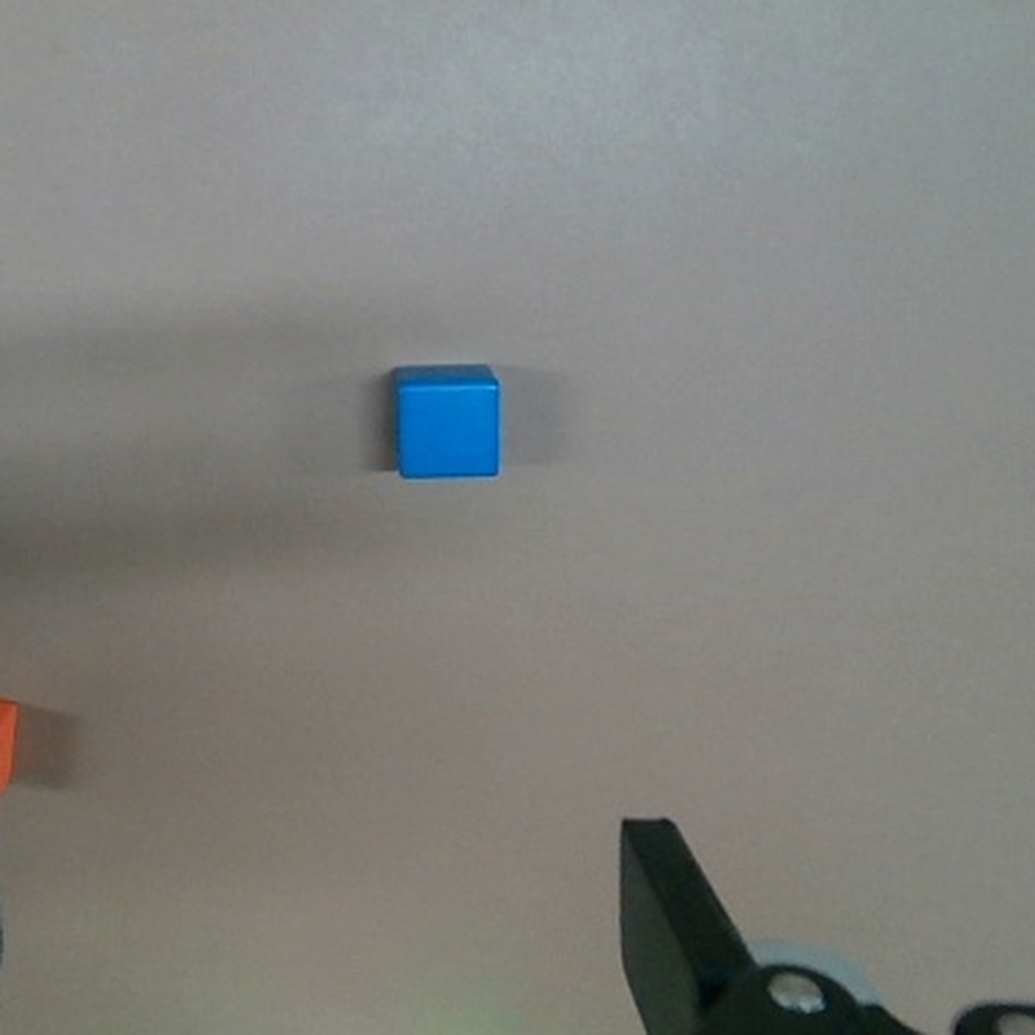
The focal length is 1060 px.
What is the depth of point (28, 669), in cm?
60.4
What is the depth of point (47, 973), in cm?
65.5
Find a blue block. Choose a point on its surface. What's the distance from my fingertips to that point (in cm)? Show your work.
Where the fingertips would meet: pixel (309, 839), depth ≈ 16.4 cm
Blue block: pixel (447, 417), depth ≈ 52.1 cm
Ahead = object depth - fingertip depth = 52.1 - 16.4 = 35.7 cm
Right of the fingertips ≈ 4.4 cm
Down from the fingertips ≈ -7.7 cm
Total distance = √(ahead² + right² + down²) = √(35.7² + 4.4² + (-7.7)²) = 36.8 cm
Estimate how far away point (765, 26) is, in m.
0.52
